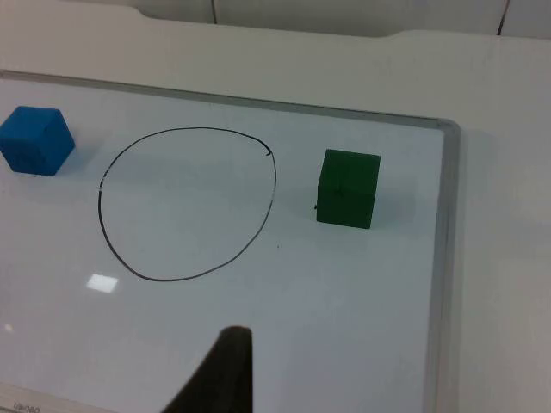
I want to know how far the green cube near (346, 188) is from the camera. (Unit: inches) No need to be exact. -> It's 18 inches away.
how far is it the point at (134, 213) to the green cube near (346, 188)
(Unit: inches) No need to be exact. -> About 8 inches, straight-line.
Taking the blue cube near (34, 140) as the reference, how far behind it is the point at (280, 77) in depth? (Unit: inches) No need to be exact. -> I'd say 5 inches.
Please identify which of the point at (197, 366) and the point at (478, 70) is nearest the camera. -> The point at (197, 366) is in front.
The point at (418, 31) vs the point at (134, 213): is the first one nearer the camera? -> nope
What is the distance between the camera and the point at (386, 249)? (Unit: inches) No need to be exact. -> Somewhere near 18 inches.
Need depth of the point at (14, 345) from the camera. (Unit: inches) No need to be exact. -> Roughly 17 inches.
